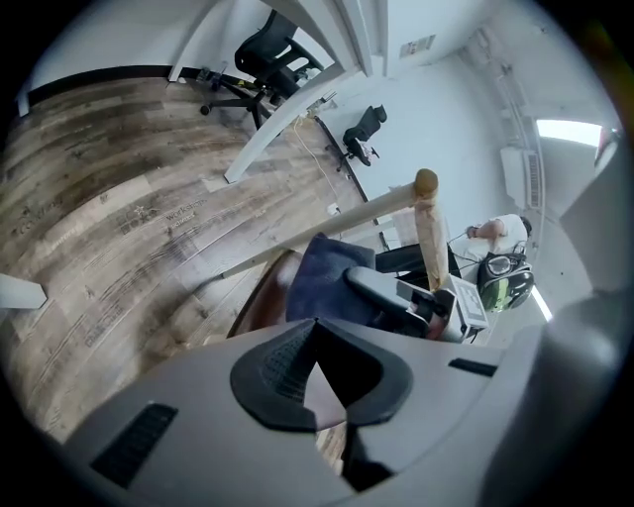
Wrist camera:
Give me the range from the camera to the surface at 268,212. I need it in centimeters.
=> roughly 82.8 cm
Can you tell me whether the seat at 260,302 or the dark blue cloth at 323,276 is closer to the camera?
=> the dark blue cloth
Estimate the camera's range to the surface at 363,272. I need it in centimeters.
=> roughly 16.5 cm
